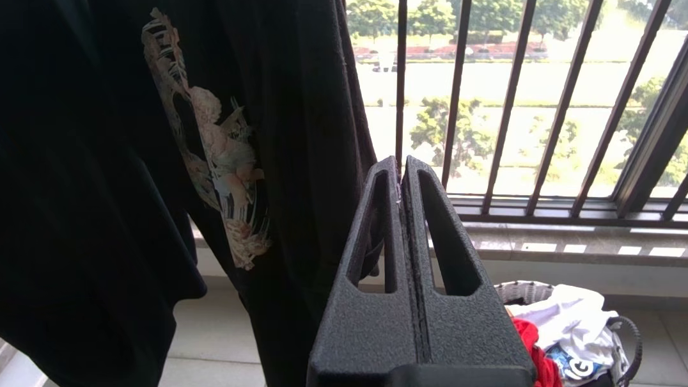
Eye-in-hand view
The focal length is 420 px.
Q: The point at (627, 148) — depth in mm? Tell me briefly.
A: Approximately 1038 mm.
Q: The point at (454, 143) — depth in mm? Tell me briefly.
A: Approximately 1061 mm.
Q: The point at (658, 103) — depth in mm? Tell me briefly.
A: Approximately 942 mm.
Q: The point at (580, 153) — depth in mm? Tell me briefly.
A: Approximately 1044 mm.
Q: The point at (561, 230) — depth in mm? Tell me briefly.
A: Approximately 1159 mm.
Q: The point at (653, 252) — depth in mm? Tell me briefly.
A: Approximately 1086 mm.
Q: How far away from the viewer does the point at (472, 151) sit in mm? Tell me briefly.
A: Around 1073 mm.
